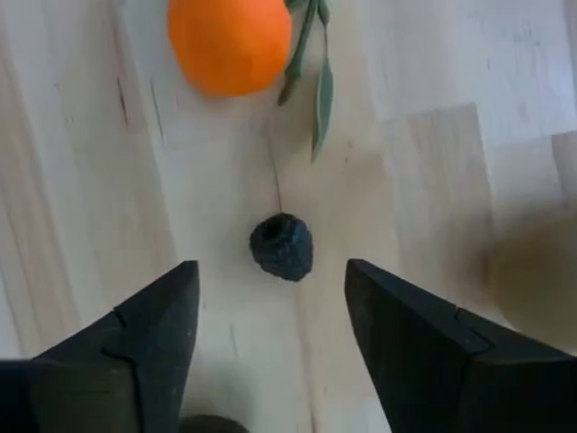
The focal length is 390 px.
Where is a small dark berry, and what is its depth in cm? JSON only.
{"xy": [281, 245], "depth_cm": 14.1}
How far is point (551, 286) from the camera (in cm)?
13.2
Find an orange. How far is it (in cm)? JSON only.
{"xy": [228, 42], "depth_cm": 11.8}
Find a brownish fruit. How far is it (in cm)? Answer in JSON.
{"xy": [571, 277], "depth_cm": 13.0}
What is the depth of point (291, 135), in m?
0.16
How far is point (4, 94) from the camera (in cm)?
14.8
